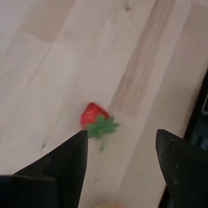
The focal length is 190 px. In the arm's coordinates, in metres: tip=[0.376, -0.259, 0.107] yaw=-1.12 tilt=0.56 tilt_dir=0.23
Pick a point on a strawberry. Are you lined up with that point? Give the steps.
Strawberry: pixel (93, 117)
Going straight down, the gripper lands at: (99, 141)
Offset right in the picture ≈ -0.008 m
Offset up in the picture ≈ 0.022 m
Picture right, in the arm's axes = (cos(yaw), sin(yaw)) = (cos(-1.12), sin(-1.12)) = (0.436, -0.900)
Picture up, in the arm's axes = (-sin(yaw), cos(yaw)) = (0.900, 0.436)
Move = offset right × picture right + offset up × picture up = -0.008 × (0.436, -0.900) + 0.022 × (0.900, 0.436) = (0.016, 0.017) m
Target = tip + move = (0.376, -0.259) + (0.016, 0.017) = (0.392, -0.242) m
Distance to move = √(0.016² + 0.017²) = 0.023 m
Lined up (within 0.02 m)? 0.023 ≥ 0.02, so no
